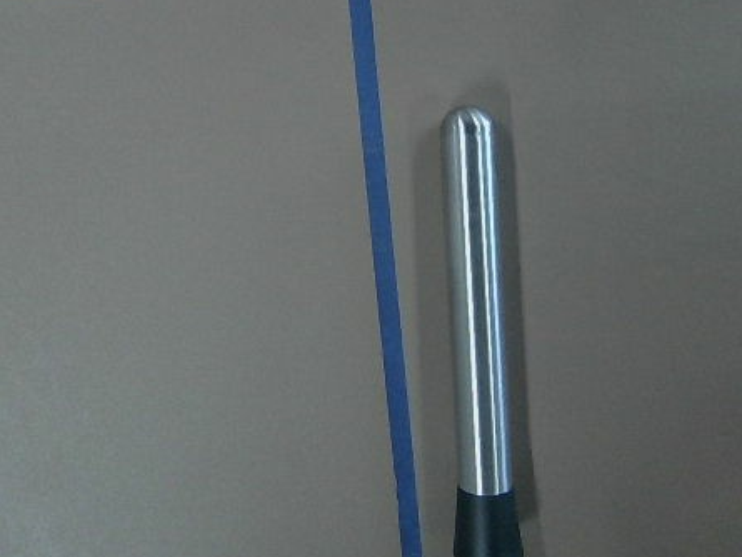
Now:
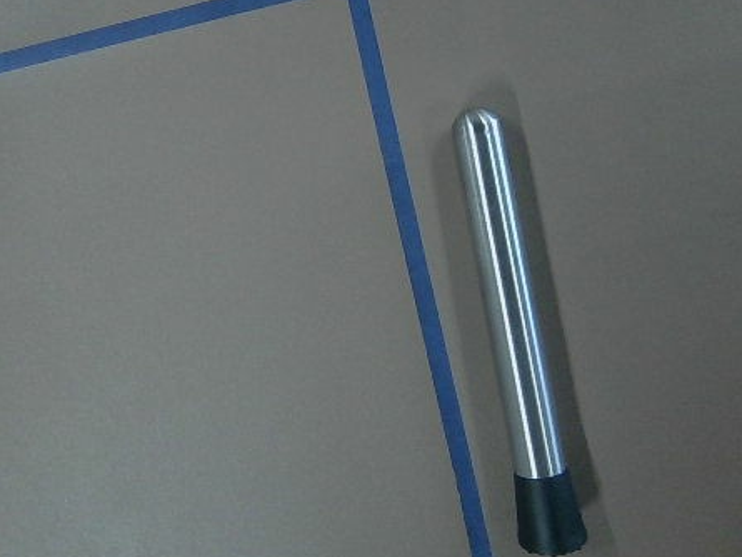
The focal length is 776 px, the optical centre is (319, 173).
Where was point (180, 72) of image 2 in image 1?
[152, 25]
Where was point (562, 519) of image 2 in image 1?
[502, 537]
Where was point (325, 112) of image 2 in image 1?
[307, 89]
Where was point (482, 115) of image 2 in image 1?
[475, 116]
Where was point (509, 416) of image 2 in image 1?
[461, 428]
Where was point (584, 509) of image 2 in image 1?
[522, 525]
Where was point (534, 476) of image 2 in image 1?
[479, 492]
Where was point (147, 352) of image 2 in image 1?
[82, 326]
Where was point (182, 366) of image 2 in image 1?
[119, 343]
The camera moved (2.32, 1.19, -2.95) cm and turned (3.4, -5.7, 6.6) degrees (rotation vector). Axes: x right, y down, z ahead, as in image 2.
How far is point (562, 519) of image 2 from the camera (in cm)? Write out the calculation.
Same point in image 1: (502, 537)
Lens distortion: small
Without the rotation = (502, 537) rotated by (-3.4, 5.7, -6.6) degrees = (639, 578)
Disparity in x = 639 − 562 = 77 px
Pixels from centre = 639 − 319 = 320 px
Depth = (focal length × move right − pixels from centre × move ahead) ÷ disparity = (776 × 2.32 − 320 × (-2.95)) ÷ 77 = (1800.32 − (-944)) ÷ 77 = 2744.32 ÷ 77 = 35.6 cm
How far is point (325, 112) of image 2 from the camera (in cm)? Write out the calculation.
Same point in image 1: (307, 89)
Lens distortion: small
Without the rotation = (307, 89) rotated by (-3.4, 5.7, -6.6) degrees = (377, 133)
Disparity in x = 377 − 325 = 52 px
Pixels from centre = 377 − 319 = 58 px
Depth = (focal length × move right − pixels from centre × move ahead) ÷ disparity = (776 × 2.32 − 58 × (-2.95)) ÷ 52 = (1800.32 − (-171.1)) ÷ 52 = 1971.42 ÷ 52 = 37.9 cm
